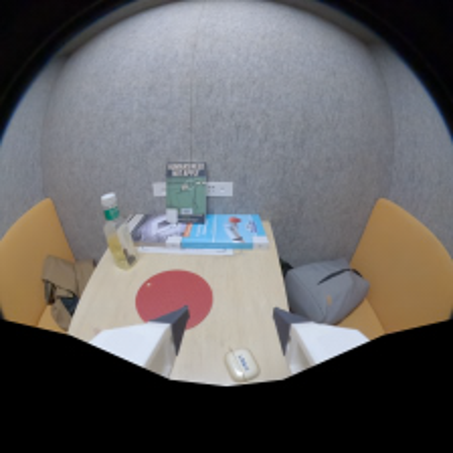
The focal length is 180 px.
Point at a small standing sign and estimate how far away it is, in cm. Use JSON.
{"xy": [187, 191], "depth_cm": 57.5}
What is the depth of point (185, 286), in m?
0.382
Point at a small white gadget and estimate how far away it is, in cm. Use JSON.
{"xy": [241, 363], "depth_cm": 21.3}
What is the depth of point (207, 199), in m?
0.633
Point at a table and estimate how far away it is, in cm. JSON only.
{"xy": [253, 294], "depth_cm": 37.3}
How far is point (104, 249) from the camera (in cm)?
75.6
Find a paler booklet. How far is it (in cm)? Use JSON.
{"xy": [154, 229], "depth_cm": 56.3}
